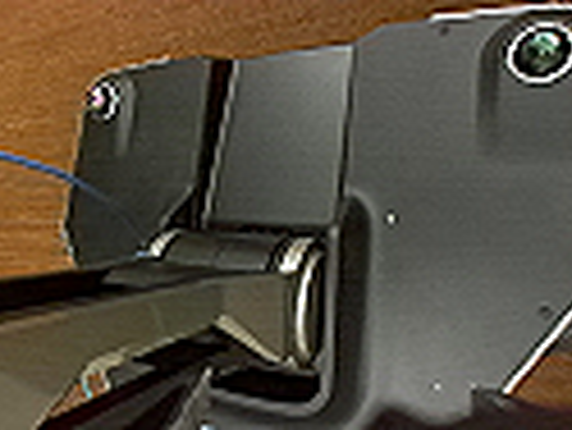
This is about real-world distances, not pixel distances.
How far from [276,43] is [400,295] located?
503 millimetres

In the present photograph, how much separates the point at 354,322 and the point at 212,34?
0.645 meters

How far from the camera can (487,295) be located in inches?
15.07

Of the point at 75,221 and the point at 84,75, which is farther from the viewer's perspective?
the point at 84,75

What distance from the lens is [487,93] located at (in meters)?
0.402

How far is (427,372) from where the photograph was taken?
38.9 cm

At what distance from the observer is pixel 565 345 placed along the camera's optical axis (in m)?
0.366

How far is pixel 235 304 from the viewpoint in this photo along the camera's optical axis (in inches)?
11.79

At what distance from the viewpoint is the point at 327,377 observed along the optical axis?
39.0cm

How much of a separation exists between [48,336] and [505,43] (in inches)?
17.35

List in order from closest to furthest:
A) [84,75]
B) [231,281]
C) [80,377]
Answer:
[80,377], [231,281], [84,75]

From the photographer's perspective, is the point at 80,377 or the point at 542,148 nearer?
the point at 80,377

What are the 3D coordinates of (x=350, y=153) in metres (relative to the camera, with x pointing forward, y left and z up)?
(0.439, -0.067, 0.065)

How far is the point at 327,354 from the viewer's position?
1.287 ft

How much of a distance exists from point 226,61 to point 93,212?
0.915 feet

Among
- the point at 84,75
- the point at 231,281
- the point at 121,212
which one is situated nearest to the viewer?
the point at 231,281

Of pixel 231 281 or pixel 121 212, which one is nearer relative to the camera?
pixel 231 281

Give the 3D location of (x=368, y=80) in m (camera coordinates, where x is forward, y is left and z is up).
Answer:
(0.446, -0.088, 0.145)

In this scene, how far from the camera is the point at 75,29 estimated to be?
96.5 cm

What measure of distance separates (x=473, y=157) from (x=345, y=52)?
0.674 ft

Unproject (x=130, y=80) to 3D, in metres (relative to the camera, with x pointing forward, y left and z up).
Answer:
(0.576, 0.219, 0.191)

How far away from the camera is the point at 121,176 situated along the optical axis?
0.559 m

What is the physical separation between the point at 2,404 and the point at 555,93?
45.5 centimetres
